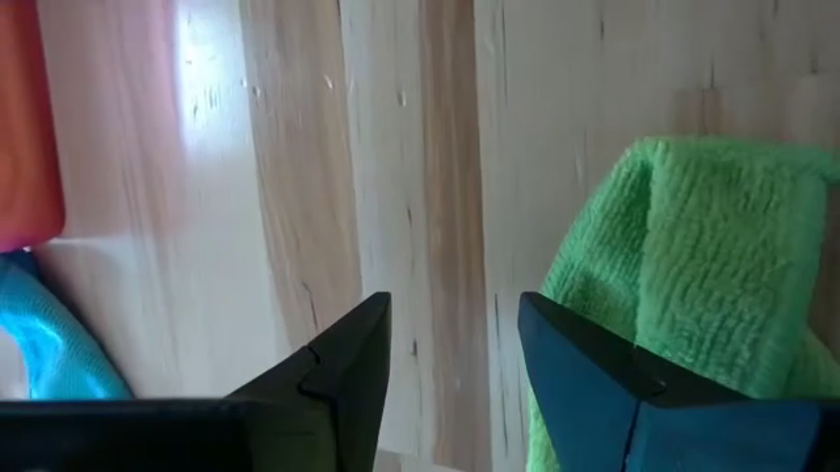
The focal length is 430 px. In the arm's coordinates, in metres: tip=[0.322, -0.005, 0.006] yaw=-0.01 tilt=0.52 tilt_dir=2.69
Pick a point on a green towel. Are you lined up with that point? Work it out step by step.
Green towel: pixel (687, 262)
Going straight down, the gripper lands at: (484, 298)
Offset right in the picture ≈ 0.049 m
Offset up in the picture ≈ 0.017 m
Picture right, in the arm's axes = (cos(yaw), sin(yaw)) = (cos(-0.01), sin(-0.01)) = (1.000, -0.010)
Picture up, in the arm's axes = (-sin(yaw), cos(yaw)) = (0.010, 1.000)
Move = offset right × picture right + offset up × picture up = 0.049 × (1.000, -0.010) + 0.017 × (0.010, 1.000) = (0.049, 0.017) m
Target = tip + move = (0.322, -0.005) + (0.049, 0.017) = (0.371, 0.012) m
Distance to move = √(0.049² + 0.017²) = 0.052 m
Lined up (within 0.02 m)? 0.052 ≥ 0.02, so no
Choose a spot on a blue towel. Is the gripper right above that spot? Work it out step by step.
Blue towel: pixel (71, 373)
Going straight down, the gripper lands at: (484, 298)
Offset right in the picture ≈ -0.221 m
Offset up in the picture ≈ -0.064 m
Picture right, in the arm's axes = (cos(yaw), sin(yaw)) = (cos(-0.01), sin(-0.01)) = (1.000, -0.010)
Picture up, in the arm's axes = (-sin(yaw), cos(yaw)) = (0.010, 1.000)
Move = offset right × picture right + offset up × picture up = -0.221 × (1.000, -0.010) + (-0.064) × (0.010, 1.000) = (-0.222, -0.062) m
Target = tip + move = (0.322, -0.005) + (-0.222, -0.062) = (0.100, -0.067) m
Distance to move = √((-0.222)² + (-0.062)²) = 0.230 m
Lined up (within 0.02 m)? 0.230 ≥ 0.02, so no
